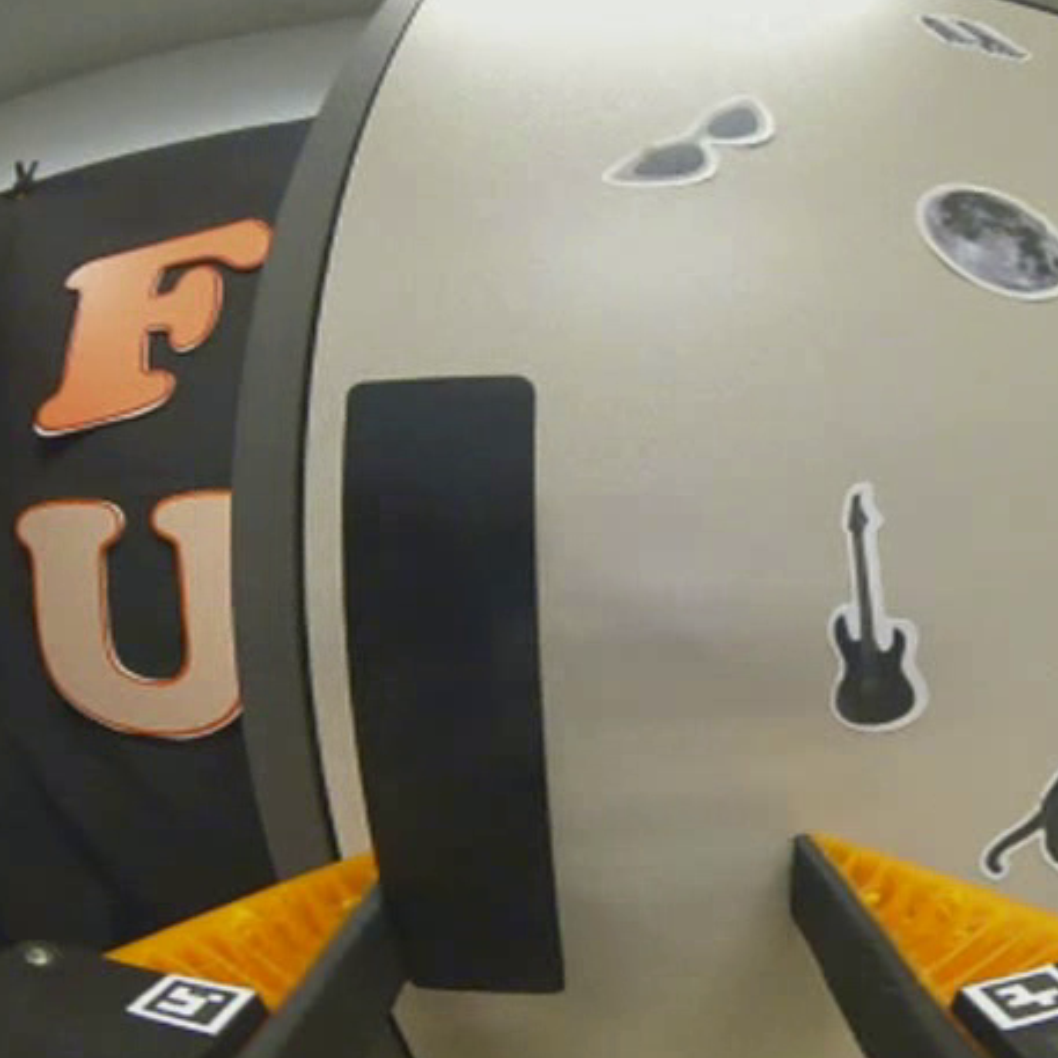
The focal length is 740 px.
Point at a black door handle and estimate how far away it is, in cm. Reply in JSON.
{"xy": [441, 679], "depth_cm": 12.0}
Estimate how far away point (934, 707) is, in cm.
15.9
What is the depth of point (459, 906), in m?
0.118
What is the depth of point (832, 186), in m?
0.173
